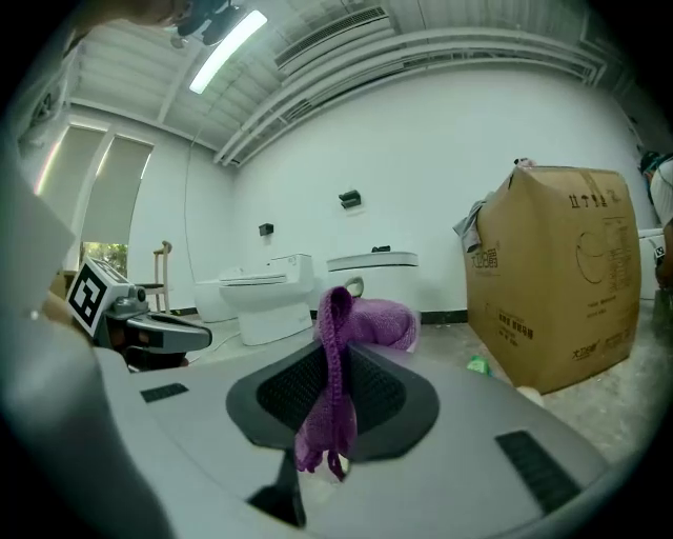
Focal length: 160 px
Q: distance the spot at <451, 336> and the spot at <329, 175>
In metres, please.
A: around 1.66 metres
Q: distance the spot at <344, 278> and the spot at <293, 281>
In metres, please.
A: around 0.71 metres
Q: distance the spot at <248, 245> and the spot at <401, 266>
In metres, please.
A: around 2.16 metres
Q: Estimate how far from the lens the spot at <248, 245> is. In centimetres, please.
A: around 208 centimetres
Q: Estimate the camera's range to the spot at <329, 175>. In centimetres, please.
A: around 145 centimetres
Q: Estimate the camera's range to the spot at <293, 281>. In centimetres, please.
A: around 115 centimetres
